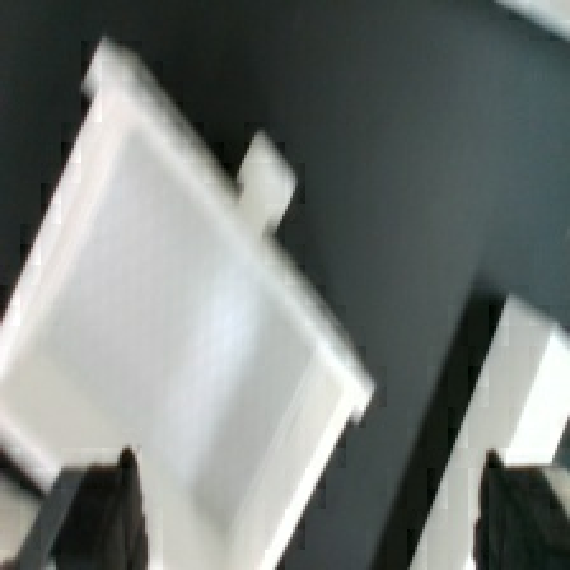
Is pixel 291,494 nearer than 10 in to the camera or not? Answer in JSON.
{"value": true}

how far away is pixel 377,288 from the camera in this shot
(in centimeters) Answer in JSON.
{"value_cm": 18.7}

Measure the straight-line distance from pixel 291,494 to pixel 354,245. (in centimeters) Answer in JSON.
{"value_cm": 6.9}

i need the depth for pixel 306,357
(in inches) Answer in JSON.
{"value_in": 7.3}

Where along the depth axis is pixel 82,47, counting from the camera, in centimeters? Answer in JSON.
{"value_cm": 15.9}

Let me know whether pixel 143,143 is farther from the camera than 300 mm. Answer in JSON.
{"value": false}

